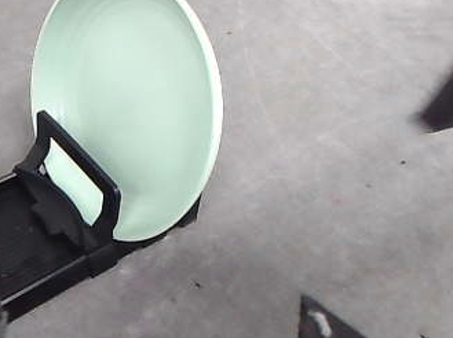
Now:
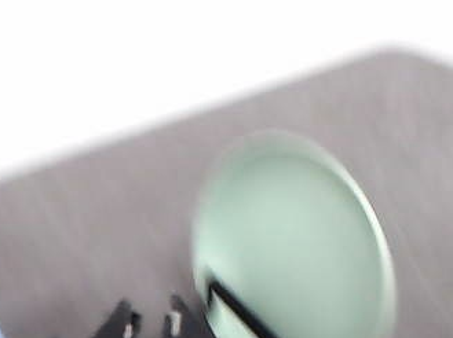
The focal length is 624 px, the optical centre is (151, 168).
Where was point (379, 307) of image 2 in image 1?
[205, 140]
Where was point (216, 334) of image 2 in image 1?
[51, 173]
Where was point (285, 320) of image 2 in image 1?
[121, 159]
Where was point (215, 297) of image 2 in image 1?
[49, 137]
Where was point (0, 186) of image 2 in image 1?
out of view
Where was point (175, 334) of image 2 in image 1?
on the gripper
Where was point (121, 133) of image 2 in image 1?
out of view
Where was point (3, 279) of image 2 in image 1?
out of view
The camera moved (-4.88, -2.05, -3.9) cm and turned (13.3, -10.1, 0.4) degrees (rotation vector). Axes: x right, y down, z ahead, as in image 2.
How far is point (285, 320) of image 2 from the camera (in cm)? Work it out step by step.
Match in image 1: (121, 159)
Lens distortion: small
With the camera's turn undone = (121, 159) rotated by (-13.3, 10.1, -0.4) degrees = (233, 307)
Disparity in x = 233 - 285 = -52 px
Pixels from centre = 233 - 151 = 82 px
Depth = (focal length * move right - pixels from centre * move ahead) / disparity = (624 * (-4.88) - 82 * (-3.9)) / (-52) = (-3045.12 - (-319.8)) / (-52) = -2725.32 / (-52) = 52.4 cm
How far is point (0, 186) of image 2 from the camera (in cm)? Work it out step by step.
Match in image 1: out of view, so can't triangulate
Estimated depth ~ 79.0 cm
